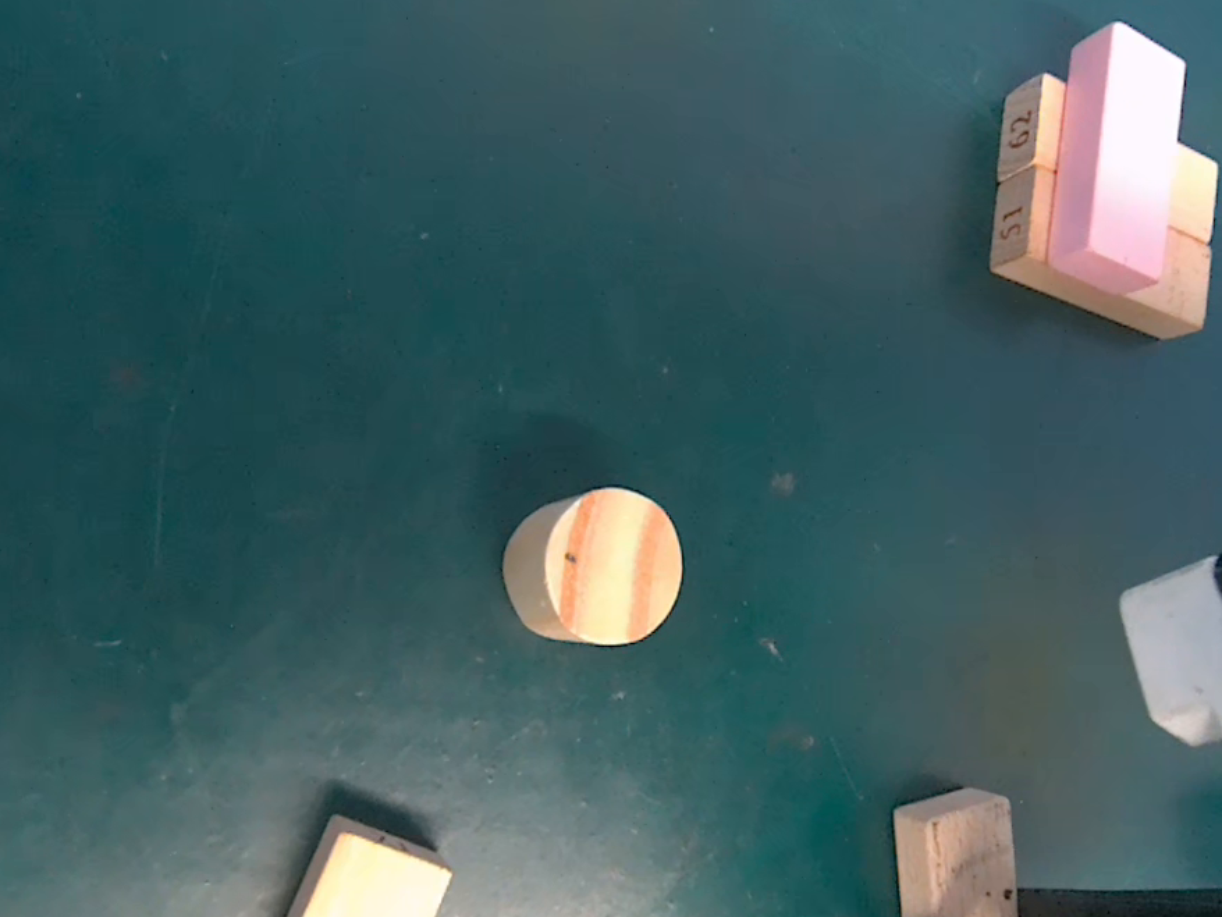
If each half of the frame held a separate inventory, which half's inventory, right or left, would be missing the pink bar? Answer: left
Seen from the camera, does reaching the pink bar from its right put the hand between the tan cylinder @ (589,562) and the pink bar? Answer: no
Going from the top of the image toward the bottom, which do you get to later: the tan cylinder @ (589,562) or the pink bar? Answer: the tan cylinder
